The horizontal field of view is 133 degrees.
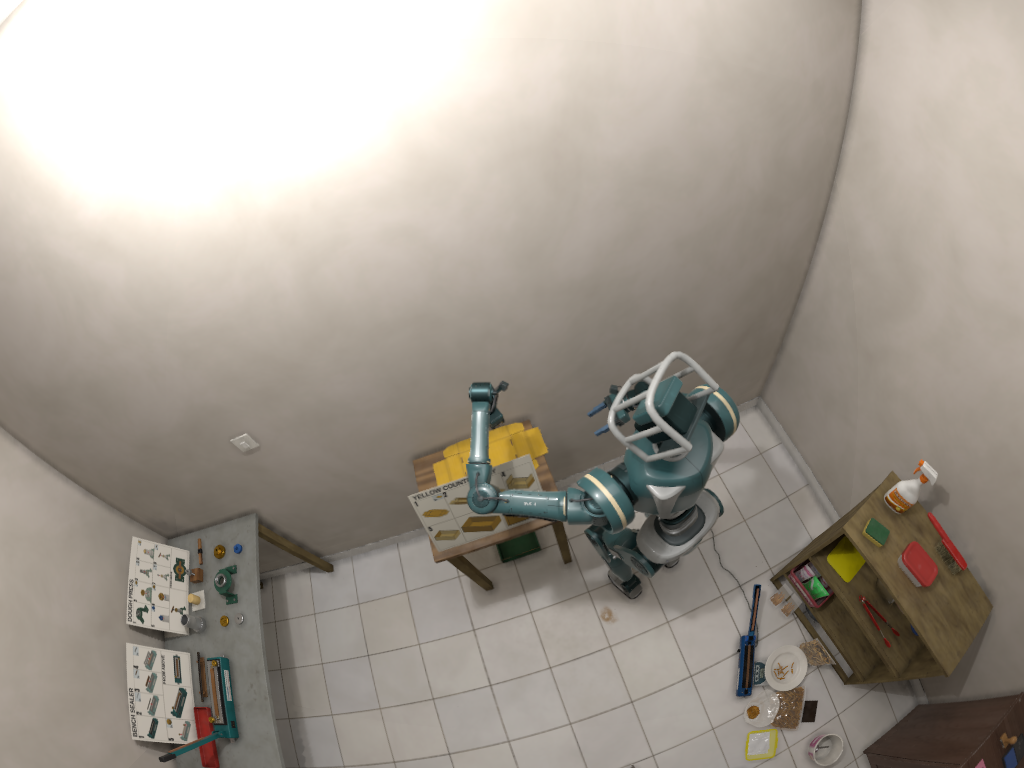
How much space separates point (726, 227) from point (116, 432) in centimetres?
223.8

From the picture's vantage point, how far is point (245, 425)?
1.310 meters

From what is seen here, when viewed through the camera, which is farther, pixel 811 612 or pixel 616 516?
pixel 811 612

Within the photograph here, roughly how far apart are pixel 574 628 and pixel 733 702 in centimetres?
87.9

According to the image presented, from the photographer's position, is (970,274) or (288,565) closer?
(970,274)

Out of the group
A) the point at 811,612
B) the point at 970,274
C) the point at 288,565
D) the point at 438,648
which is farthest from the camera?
the point at 288,565

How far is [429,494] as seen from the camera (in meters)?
1.383

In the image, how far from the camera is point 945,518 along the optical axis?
3.497 ft

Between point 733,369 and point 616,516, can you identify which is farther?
point 733,369

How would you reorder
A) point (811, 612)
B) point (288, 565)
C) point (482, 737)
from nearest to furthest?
point (811, 612)
point (482, 737)
point (288, 565)

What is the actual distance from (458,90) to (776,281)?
4.815ft

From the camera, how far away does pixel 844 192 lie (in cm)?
120.8

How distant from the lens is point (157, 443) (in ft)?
4.010

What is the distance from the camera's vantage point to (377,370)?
4.343ft

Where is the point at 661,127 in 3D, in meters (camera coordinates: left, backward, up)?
(-0.388, -0.966, 0.666)

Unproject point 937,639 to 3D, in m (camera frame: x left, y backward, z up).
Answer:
(-1.444, -0.803, -0.867)

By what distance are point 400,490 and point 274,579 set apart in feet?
4.130

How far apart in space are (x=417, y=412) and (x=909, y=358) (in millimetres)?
1850

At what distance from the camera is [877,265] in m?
1.187

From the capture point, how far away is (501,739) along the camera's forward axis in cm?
159.0

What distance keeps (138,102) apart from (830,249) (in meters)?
2.235

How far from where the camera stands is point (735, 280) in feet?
4.927

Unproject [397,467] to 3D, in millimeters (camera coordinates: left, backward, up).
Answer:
(472, -1752, -344)
